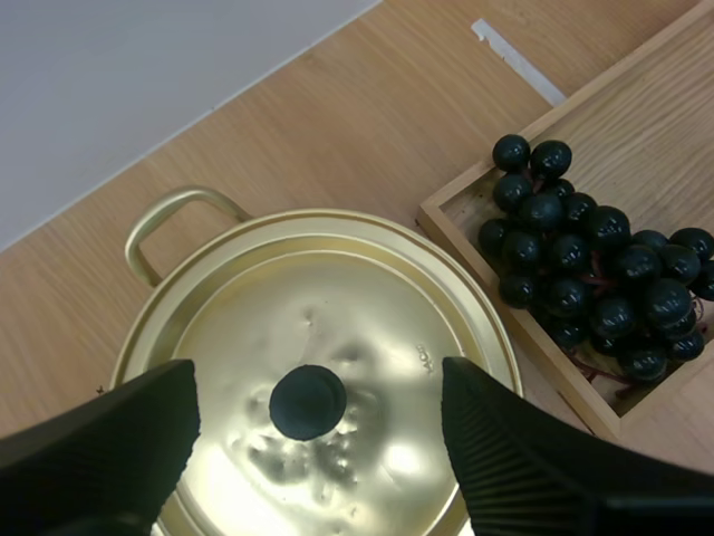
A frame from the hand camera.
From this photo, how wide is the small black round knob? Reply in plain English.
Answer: 3.0 cm wide.
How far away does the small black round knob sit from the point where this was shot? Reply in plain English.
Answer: Its depth is about 15.3 cm.
